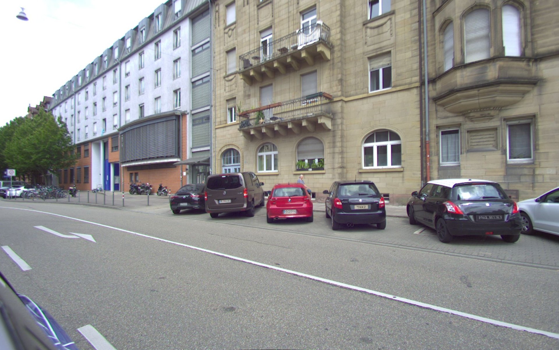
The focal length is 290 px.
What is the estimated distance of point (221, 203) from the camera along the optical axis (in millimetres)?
11730

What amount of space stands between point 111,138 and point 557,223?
135 feet

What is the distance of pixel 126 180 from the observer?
111 feet

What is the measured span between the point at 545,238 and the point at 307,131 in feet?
36.7

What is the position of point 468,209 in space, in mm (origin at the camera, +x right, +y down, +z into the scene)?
(4457, 804, 6704)

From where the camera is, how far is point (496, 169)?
11.2 m

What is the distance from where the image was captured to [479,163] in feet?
37.8

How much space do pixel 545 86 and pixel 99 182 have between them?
1894 inches

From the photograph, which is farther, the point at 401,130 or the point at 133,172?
the point at 133,172

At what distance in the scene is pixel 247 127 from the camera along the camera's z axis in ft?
60.3

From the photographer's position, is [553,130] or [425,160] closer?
[553,130]

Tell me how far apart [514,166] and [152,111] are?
95.7 ft

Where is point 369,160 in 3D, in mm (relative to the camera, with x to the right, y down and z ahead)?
(4907, -673, 15104)

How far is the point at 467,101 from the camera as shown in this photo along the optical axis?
11166mm

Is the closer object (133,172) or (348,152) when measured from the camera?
(348,152)

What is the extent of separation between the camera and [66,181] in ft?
166

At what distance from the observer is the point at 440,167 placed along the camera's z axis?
490 inches

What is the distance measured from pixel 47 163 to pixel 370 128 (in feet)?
139

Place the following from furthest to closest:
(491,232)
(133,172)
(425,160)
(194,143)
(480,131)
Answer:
1. (133,172)
2. (194,143)
3. (425,160)
4. (480,131)
5. (491,232)

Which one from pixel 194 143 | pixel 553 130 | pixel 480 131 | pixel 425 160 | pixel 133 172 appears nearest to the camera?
pixel 553 130

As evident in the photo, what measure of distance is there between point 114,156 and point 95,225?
29024 millimetres

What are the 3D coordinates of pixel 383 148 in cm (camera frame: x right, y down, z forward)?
(548, -125, 1474)

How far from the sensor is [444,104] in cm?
1228
